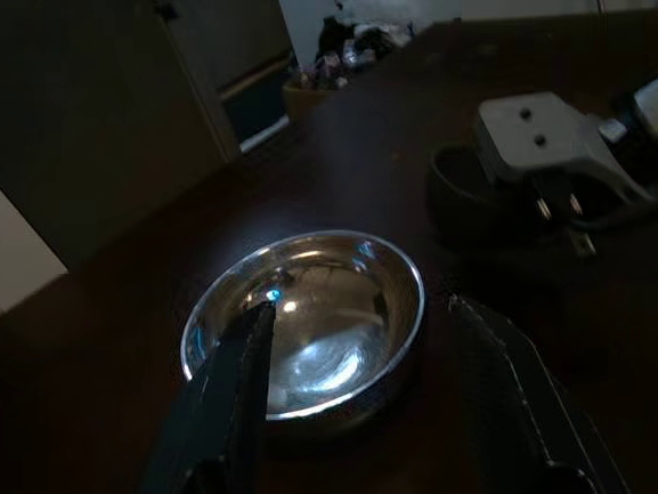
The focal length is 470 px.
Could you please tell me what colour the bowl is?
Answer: The bowl is a shiny silver colour.
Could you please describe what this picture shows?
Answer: A shiny metal bowl sits on a dark surface between two dark gripper fingers, with a pale plug-like device with metal prongs to the right and a box of clutter in the background.
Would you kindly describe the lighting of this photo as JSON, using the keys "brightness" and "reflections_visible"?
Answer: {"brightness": "dim", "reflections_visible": true}
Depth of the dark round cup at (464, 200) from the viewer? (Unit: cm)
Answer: Depth: 30.9 centimeters.
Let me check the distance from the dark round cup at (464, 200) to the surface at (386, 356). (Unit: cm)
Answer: It's about 11.4 centimeters.
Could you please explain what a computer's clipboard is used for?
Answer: It temporarily holds copied or cut content so that it can be pasted elsewhere.
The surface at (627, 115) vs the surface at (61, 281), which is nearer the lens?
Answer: The surface at (627, 115) is the nearer one.
